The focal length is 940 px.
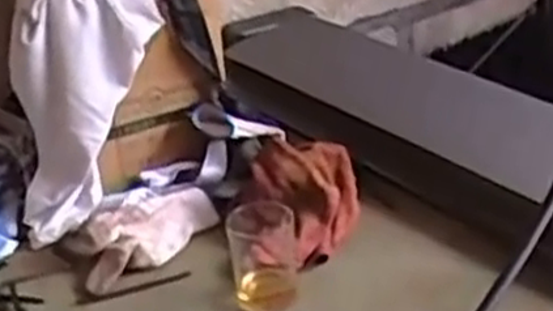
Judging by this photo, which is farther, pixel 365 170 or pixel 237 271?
pixel 365 170

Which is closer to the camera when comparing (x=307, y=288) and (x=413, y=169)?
(x=307, y=288)

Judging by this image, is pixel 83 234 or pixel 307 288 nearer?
pixel 307 288

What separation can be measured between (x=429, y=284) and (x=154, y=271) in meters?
0.256

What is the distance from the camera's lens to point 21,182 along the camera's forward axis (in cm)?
103.8

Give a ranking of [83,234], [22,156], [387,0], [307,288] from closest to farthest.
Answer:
1. [307,288]
2. [83,234]
3. [22,156]
4. [387,0]

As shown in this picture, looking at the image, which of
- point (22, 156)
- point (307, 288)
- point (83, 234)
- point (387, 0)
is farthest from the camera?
point (387, 0)

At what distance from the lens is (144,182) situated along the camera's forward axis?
1.001 meters

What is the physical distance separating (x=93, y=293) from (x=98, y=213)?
3.61 inches

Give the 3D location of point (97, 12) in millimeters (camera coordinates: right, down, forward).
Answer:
(-173, -138, 915)

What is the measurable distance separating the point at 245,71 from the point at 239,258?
406 mm

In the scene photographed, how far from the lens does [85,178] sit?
97.9 cm

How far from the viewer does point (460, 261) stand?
0.855m

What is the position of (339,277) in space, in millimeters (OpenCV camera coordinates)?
(56, 109, 840)

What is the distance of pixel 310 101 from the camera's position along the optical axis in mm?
1109

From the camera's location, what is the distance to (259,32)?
3.811 ft

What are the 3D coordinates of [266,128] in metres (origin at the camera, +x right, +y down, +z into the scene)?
(-0.010, -0.027, 0.953)

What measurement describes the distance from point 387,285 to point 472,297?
0.252 ft

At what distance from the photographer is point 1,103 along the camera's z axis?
3.892 ft

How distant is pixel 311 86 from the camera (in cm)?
110.5

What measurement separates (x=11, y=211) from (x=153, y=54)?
0.770ft

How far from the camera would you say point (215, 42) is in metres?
1.033

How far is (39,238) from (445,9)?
877mm
